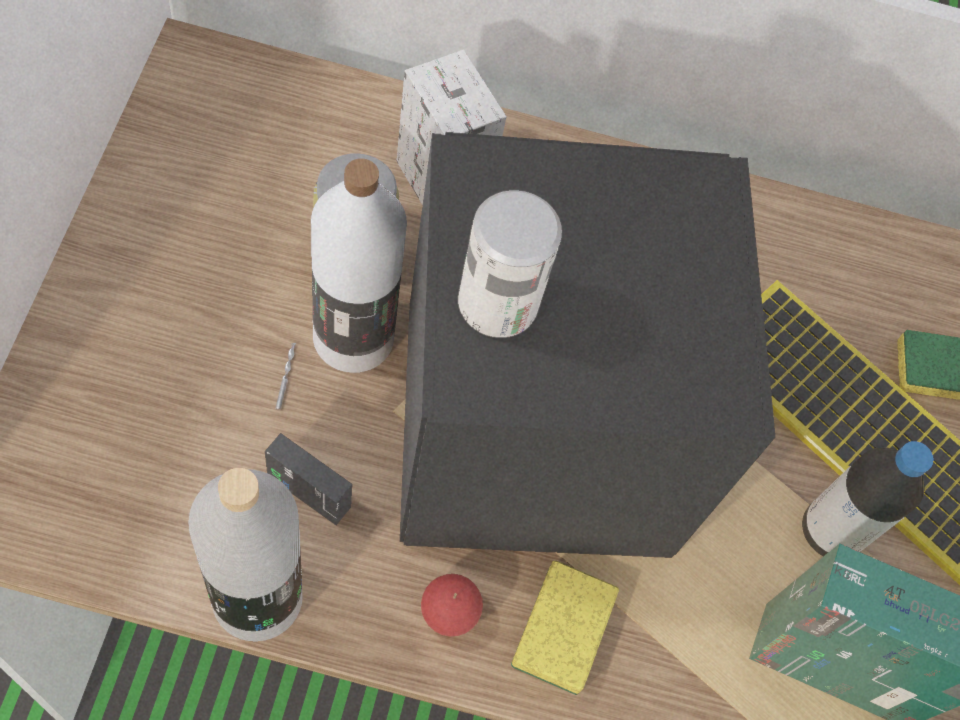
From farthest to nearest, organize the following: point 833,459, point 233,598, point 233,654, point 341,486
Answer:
point 233,654, point 833,459, point 341,486, point 233,598

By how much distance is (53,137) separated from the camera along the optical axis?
1266 mm

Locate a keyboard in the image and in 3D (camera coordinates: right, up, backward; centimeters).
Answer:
(859, 416), at (41.5, -6.2, -136.4)

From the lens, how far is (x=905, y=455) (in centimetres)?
113.2

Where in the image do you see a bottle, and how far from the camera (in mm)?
(249, 552), 982 mm

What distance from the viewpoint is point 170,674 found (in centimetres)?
201.8

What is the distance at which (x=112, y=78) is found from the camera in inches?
54.63

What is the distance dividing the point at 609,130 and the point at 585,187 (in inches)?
20.33

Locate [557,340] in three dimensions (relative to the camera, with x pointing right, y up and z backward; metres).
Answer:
(0.063, 0.016, -1.018)

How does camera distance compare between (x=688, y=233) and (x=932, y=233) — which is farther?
(x=932, y=233)

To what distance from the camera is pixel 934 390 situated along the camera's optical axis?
1391mm

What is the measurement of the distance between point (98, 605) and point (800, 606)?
2.170ft

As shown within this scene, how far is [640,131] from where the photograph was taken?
156.6cm

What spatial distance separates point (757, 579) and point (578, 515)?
0.239 metres

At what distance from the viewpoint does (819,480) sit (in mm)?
1343

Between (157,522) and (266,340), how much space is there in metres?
0.228

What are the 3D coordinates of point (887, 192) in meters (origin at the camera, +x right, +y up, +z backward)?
(0.509, 0.209, -1.556)

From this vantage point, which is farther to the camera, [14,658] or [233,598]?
[14,658]

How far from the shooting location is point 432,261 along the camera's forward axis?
1.037 m
